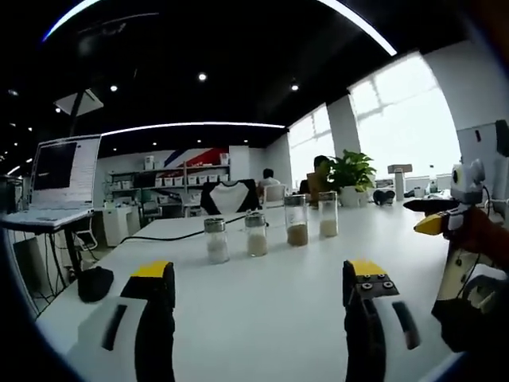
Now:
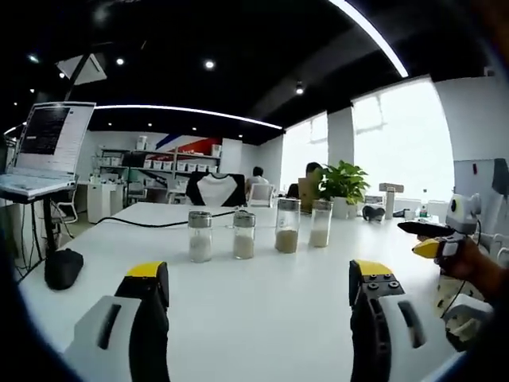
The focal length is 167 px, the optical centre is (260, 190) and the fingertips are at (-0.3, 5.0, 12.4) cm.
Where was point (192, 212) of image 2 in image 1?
[207, 220]
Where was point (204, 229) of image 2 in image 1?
[219, 234]
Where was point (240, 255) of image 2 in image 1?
[255, 252]
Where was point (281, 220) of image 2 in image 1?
[290, 216]
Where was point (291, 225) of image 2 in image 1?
[300, 219]
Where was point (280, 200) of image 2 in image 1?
[285, 197]
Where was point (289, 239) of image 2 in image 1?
[300, 233]
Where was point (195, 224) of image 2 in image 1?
[210, 229]
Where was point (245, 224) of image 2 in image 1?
[256, 224]
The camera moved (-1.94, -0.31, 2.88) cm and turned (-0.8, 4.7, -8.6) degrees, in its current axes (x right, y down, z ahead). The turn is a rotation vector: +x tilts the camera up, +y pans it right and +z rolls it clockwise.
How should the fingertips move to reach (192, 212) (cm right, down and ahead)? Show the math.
Match in image 1: (207, 220)
Lens distortion: small
Corrected for the turn = (207, 220) rotated by (0.8, -4.7, 8.6) degrees = (188, 209)
Disparity in x = 188 − 192 = -4 px, too small to triangulate
Depth by eye ≈ 27.9 cm
Right of the camera ≈ -12.0 cm
Down from the camera ≈ 4.1 cm
Offset = (right, down, depth) − fingertips = (-12.0, 4.1, 27.9) − (-0.3, 5.0, 12.4) = (-11.7, -0.9, 15.5) cm
If I closed now, would that point be between the fingertips? no
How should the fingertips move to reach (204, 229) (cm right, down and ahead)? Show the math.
Match in image 1: (219, 234)
Lens distortion: small
Corrected for the turn = (219, 234) rotated by (0.8, -4.7, 8.6) degrees = (198, 225)
Disparity in x = 198 − 204 = -6 px, too small to triangulate
Depth by eye ≈ 27.2 cm
Right of the camera ≈ -9.7 cm
Down from the camera ≈ 6.8 cm
Offset = (right, down, depth) − fingertips = (-9.7, 6.8, 27.2) − (-0.3, 5.0, 12.4) = (-9.4, 1.8, 14.8) cm
If I closed now, would that point be between the fingertips? no
